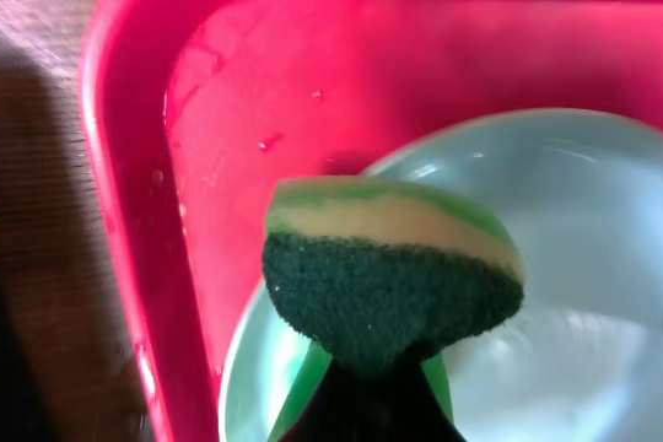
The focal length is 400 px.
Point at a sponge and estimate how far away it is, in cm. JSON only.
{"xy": [393, 268], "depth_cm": 7.5}
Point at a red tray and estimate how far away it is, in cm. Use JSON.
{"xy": [308, 84], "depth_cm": 11.2}
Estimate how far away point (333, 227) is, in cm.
7.8
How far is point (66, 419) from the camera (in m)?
0.12
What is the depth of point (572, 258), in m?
0.14
